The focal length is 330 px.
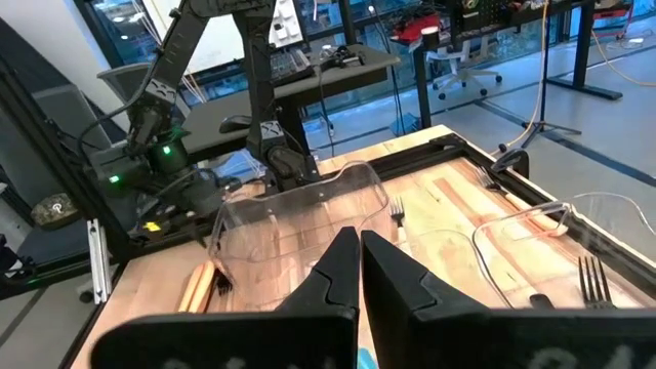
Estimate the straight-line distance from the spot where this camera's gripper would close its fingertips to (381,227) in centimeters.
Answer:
45.2

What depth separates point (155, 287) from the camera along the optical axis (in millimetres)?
582

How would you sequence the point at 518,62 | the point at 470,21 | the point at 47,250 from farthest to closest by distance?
the point at 518,62
the point at 470,21
the point at 47,250

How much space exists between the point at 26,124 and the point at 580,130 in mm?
2870

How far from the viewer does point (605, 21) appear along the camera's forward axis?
11.808 ft

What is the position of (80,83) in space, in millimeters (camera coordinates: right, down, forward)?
(-2197, -872, 2837)

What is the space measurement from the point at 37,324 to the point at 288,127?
6.716ft

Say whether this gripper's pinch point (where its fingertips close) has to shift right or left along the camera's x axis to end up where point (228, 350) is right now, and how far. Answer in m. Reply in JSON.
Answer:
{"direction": "left", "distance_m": 0.022}

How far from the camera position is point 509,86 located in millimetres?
3340

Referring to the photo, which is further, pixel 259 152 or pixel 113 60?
pixel 113 60

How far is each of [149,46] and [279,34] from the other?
129.7cm

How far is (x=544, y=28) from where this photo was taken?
2.22m

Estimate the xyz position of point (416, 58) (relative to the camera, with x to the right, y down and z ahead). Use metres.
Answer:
(0.621, -0.951, 2.509)

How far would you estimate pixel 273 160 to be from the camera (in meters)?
0.62

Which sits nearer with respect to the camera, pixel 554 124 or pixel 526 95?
pixel 554 124

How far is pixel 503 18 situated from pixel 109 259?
7.900 feet

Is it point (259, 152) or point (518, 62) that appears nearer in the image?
point (259, 152)

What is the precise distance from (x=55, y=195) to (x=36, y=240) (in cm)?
23.4

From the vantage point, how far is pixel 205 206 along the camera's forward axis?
22.04 inches

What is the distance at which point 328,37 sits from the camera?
335.4 cm

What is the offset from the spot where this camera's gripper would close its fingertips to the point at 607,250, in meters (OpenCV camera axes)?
(0.325, 0.063, 0.296)

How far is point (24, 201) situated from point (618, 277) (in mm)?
2359

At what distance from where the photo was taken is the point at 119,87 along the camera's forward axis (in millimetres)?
1961

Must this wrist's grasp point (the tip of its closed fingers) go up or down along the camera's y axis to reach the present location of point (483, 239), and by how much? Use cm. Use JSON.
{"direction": "down", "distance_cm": 6.3}

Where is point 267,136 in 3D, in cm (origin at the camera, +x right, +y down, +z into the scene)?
(-12.4, -8.8, 61.1)

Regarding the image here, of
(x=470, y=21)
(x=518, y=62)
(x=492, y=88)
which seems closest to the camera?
(x=470, y=21)

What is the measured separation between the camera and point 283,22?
2.99 m
